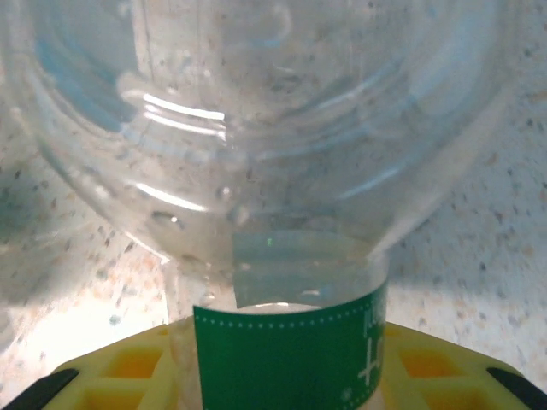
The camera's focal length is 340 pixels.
Taking depth into account, what's the distance between the spot at pixel 68,133 and the spot at pixel 497,349? -> approx. 6.2 in
Taking depth into account, what's the distance between the spot at pixel 214,138 and the spot at pixel 335,92? -> approx. 1.6 in
Taking depth into account, what's the distance between the spot at pixel 297,148 and the spot at pixel 44,235? -> approx. 3.6 in
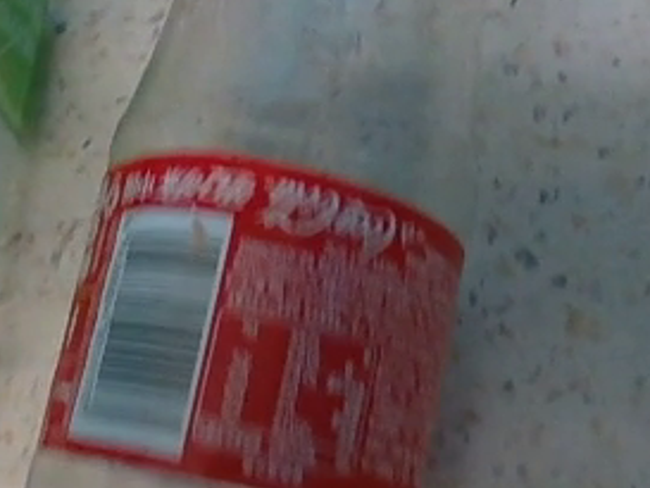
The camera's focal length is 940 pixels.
Taking depth into account, what's the distance between the spot at pixel 25,363 and the spot at pixel 517,248? -> approx. 4.2 in
Taking depth into account, what's the distance between the spot at pixel 517,332 and the spot at pixel 603,479? -> approx. 1.2 in
Taking depth into account, what's the distance between the spot at pixel 520,420 and the spot at pixel 125,436? -> approx. 3.2 in
